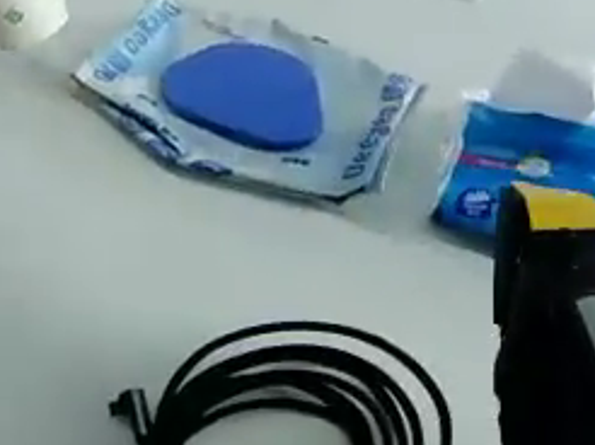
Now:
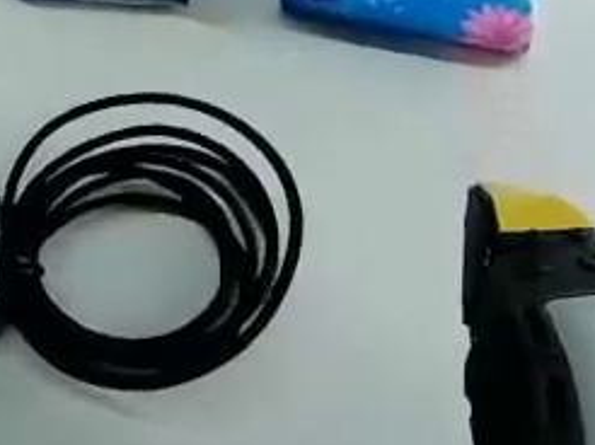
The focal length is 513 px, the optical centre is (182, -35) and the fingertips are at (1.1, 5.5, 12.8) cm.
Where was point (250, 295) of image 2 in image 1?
out of view
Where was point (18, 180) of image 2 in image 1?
[171, 381]
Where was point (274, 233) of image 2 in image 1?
out of view
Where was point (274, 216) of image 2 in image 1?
[421, 442]
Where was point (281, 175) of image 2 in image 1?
[439, 407]
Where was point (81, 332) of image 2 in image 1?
out of view
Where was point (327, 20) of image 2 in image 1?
[476, 237]
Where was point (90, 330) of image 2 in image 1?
out of view
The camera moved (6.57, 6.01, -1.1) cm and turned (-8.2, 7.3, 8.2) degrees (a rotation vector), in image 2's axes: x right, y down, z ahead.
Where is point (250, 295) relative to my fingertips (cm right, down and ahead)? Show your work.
Same point in image 1: out of view, so can't triangulate
Depth by eye ≈ 15.9 cm
Right of the camera ≈ 2.5 cm
Down from the camera ≈ 12.1 cm
Offset = (right, down, depth) - fingertips = (2.5, 12.1, 15.9) - (1.1, 5.5, 12.8) = (1.4, 6.6, 3.1) cm
Would closing now pinch that exact spot? no
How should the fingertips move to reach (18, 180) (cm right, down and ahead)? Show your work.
Same point in image 1: (171, 381)
Lens distortion: too large to triangulate
Depth by eye ≈ 19.9 cm
Right of the camera ≈ -7.1 cm
Down from the camera ≈ 9.2 cm
Offset = (right, down, depth) - fingertips = (-7.1, 9.2, 19.9) - (1.1, 5.5, 12.8) = (-8.2, 3.7, 7.1) cm
Would closing now pinch that exact spot? no
